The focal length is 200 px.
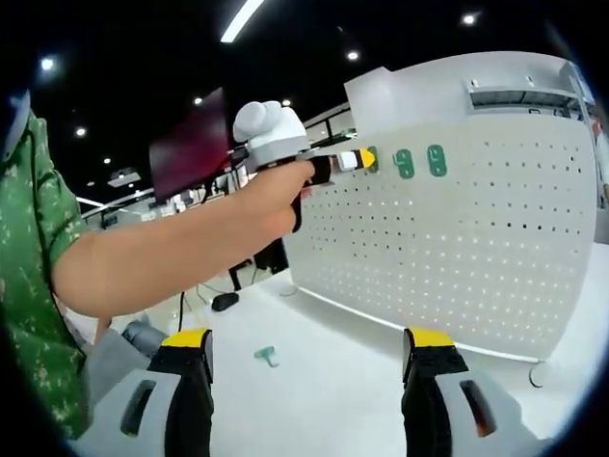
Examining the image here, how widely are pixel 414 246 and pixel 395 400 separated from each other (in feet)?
0.808

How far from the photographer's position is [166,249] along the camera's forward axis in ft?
0.479

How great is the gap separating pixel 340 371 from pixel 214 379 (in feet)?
0.803

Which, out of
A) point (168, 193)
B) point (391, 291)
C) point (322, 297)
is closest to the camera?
point (391, 291)

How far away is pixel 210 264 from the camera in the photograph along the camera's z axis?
0.557ft

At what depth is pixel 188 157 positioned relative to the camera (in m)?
0.723

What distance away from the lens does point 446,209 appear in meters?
0.234

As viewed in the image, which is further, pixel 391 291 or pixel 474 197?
pixel 391 291

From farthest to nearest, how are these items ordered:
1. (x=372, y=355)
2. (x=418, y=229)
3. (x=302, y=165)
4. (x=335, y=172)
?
1. (x=372, y=355)
2. (x=418, y=229)
3. (x=335, y=172)
4. (x=302, y=165)

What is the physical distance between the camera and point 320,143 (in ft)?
13.619

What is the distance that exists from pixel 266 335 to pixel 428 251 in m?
0.381

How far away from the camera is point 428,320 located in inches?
11.52

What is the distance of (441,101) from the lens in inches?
67.34

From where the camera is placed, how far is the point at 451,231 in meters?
0.235

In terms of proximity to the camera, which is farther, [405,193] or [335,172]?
[405,193]

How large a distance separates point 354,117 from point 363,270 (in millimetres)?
2830

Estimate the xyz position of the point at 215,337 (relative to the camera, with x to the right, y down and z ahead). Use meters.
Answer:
(-0.227, 0.274, 0.426)

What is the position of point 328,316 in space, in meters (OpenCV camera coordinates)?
(0.056, 0.210, 0.453)

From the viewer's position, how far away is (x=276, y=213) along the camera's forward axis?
194 mm

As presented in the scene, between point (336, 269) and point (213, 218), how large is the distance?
345 mm

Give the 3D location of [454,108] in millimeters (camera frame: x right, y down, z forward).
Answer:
(1778, -1471, 1624)

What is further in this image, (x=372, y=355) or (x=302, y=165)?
(x=372, y=355)

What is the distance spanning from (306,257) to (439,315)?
359 mm
